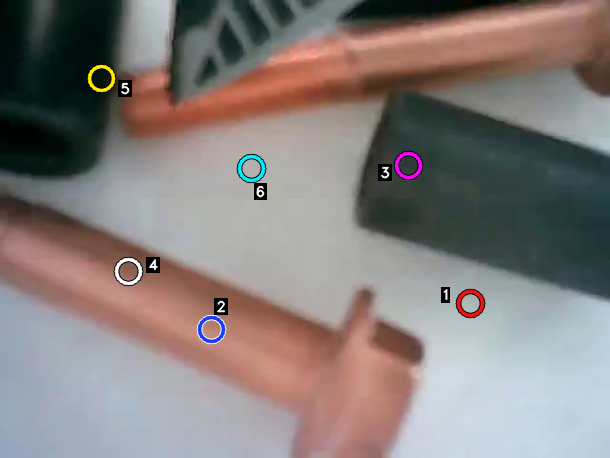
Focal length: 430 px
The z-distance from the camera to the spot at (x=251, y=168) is 131 mm.
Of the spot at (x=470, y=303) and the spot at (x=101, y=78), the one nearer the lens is the spot at (x=101, y=78).
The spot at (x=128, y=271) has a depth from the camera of 123 mm.
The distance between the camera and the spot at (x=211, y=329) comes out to 121 mm.
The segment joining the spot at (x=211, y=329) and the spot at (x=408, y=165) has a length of 70 mm.
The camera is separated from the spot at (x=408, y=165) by 102 mm.
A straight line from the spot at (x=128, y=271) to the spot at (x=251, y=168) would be 46 mm long.
